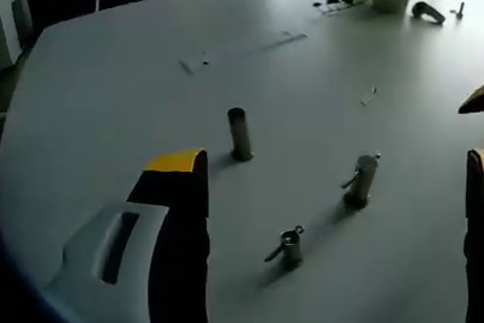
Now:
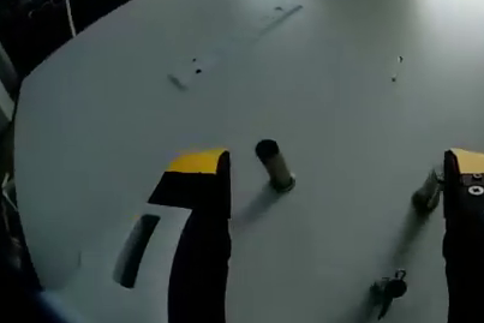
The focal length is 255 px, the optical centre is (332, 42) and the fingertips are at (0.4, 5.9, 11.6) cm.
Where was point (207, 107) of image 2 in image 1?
[203, 90]
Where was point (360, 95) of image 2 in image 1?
[332, 110]
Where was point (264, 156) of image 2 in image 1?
[232, 117]
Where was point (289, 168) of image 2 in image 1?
[253, 147]
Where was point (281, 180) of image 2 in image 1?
[242, 153]
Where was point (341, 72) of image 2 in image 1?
[322, 90]
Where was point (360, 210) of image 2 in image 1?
[299, 192]
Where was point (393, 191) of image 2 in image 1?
[331, 185]
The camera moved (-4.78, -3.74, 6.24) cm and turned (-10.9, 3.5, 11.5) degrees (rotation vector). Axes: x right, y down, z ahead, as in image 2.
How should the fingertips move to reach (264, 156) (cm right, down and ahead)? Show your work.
In image 1: (232, 117)
Lens distortion: large, but it has little effect on this depth
Without the rotation = (232, 117) rotated by (10.9, -3.5, -11.5) degrees = (231, 87)
Parallax in y = 87 - 156 = -69 px
Pixels from centre = 87 - 42 = 45 px
Depth = (focal length × move down - pixels from centre × move ahead) / parallax = (255 × (-3.74) - 45 × 6.24) / (-69) = (-953.7 - 280.8) / (-69) = -1234.5 / (-69) = 17.9 cm
Right of the camera ≈ -5.3 cm
Down from the camera ≈ 8.9 cm
From the fingertips = (right, down, depth) - fingertips = (-5.3, 8.9, 17.9) - (0.4, 5.9, 11.6) = (-5.7, 3.0, 6.3) cm
Is that point where the fingertips would close? no
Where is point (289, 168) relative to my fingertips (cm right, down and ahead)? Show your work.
In image 1: (253, 147)
Lens distortion: large, but it has little effect on this depth
Without the rotation = (253, 147) rotated by (10.9, -3.5, -11.5) degrees = (258, 110)
Parallax in y = 110 - 168 = -58 px
Pixels from centre = 110 - 42 = 68 px
Depth = (focal length × move down - pixels from centre × move ahead) / parallax = (255 × (-3.74) - 68 × 6.24) / (-58) = (-953.7 - 424.32) / (-58) = -1378.02 / (-58) = 23.8 cm
Right of the camera ≈ -4.4 cm
Down from the camera ≈ 13.0 cm
From the fingertips = (right, down, depth) - fingertips = (-4.4, 13.0, 23.8) - (0.4, 5.9, 11.6) = (-4.8, 7.1, 12.2) cm
Is that point where the fingertips would close? no
